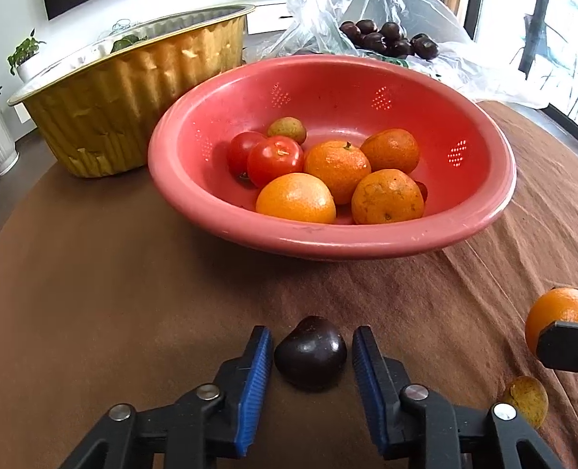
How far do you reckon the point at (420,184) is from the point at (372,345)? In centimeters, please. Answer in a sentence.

I'd say 11.3 centimeters.

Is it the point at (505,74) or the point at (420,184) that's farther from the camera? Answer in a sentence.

The point at (505,74) is more distant.

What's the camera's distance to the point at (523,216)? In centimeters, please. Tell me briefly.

Looks like 17.1 centimeters.

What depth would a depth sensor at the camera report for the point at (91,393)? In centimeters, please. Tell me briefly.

10.9 centimeters, roughly.

